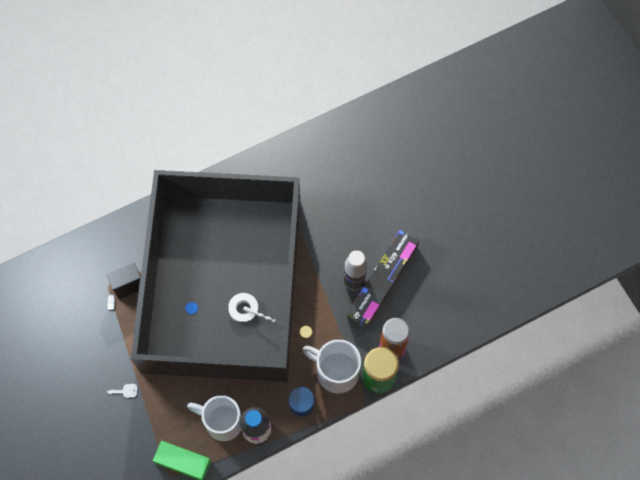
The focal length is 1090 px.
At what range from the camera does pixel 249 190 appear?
228.2 cm

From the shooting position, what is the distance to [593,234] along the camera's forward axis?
231.3 centimetres

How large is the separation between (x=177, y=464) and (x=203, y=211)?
0.543 metres

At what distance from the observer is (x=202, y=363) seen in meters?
2.095

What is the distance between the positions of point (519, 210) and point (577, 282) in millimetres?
197

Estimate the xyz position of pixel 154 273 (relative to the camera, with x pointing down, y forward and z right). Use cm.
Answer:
(6.9, 225.1, -34.3)

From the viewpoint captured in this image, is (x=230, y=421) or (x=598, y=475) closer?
(x=230, y=421)

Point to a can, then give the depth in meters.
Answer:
[380,370], 2.086 meters

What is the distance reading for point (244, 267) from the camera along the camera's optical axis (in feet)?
7.491

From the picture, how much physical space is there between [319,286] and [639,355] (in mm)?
1236

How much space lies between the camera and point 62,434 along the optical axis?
7.106 ft

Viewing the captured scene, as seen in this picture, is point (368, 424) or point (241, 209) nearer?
point (241, 209)

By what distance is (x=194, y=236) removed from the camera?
90.85 inches

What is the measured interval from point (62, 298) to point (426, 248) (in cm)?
77.1

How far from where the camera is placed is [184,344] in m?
2.225

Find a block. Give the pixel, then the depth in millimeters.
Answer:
[182,460], 2116 millimeters

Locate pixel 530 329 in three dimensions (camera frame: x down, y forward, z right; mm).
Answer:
(256, 3106, 602)

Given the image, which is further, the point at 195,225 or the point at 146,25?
the point at 146,25

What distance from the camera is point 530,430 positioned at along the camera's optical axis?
9.860ft
